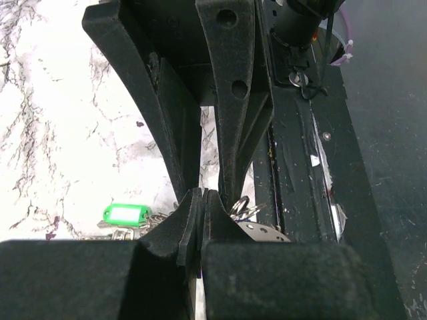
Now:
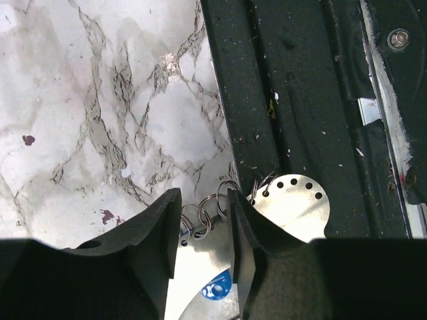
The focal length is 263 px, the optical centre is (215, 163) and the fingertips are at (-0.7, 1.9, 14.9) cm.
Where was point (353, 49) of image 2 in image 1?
[309, 135]
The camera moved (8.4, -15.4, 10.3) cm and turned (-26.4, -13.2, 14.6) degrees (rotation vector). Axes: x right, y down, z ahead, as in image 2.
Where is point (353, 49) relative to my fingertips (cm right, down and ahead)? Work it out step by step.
In image 1: (309, 135)
Lens distortion: small
Corrected for the turn = (309, 135) rotated by (26.4, 13.2, -14.6) degrees = (383, -62)
Parallax in y = -62 - 49 = -111 px
Pixels from centre = -62 - 163 = -225 px
Depth = (focal length * move down - pixels from centre * move ahead) / parallax = (263 * (-15.4) - (-225) * 10.3) / (-111) = (-4050.2 - (-2317.5)) / (-111) = -1732.7 / (-111) = 15.6 cm
Right of the camera: about 8.3 cm
Down from the camera: about -6.9 cm
Offset = (right, down, depth) - fingertips = (8.3, -6.9, 15.6) - (-0.7, 1.9, 14.9) = (9.0, -8.8, 0.7) cm
Between the fingers? no
